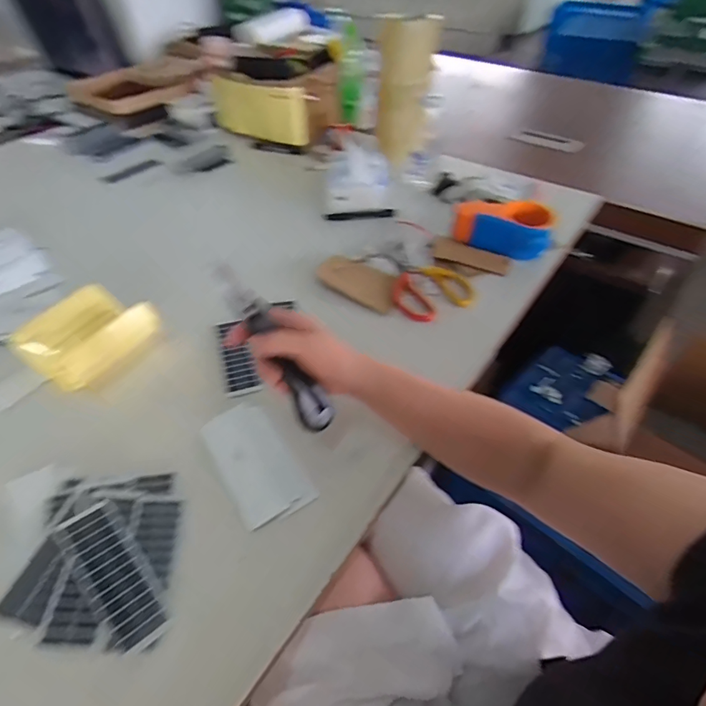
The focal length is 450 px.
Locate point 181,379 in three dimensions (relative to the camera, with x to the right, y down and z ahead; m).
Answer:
(-0.212, 0.033, 0.555)

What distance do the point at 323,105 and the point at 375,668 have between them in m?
1.038

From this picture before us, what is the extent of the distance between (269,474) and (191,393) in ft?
0.553

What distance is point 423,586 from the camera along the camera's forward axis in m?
0.433

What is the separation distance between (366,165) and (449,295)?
31.1cm

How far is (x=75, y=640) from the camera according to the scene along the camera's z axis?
351mm

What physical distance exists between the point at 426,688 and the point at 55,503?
37.2 centimetres

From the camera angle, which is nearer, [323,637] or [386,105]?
[323,637]

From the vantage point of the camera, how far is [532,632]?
0.411 meters

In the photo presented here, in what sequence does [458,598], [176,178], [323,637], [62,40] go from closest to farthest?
[323,637]
[458,598]
[176,178]
[62,40]

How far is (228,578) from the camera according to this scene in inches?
15.59

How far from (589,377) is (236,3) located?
1.441 metres

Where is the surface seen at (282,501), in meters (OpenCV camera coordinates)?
(-0.068, 0.144, 0.437)

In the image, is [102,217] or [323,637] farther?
[102,217]

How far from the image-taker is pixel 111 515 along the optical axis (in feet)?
1.379

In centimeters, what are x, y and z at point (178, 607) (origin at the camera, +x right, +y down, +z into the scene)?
(-14.6, 21.4, 37.8)

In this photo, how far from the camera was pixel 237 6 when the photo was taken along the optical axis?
4.398 feet

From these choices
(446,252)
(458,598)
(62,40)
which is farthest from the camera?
(62,40)

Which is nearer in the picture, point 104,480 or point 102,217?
point 104,480

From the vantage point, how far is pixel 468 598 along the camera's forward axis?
16.80 inches

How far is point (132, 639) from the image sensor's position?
0.358m

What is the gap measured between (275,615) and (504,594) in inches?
8.43

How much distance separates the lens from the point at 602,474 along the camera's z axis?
1.213 ft
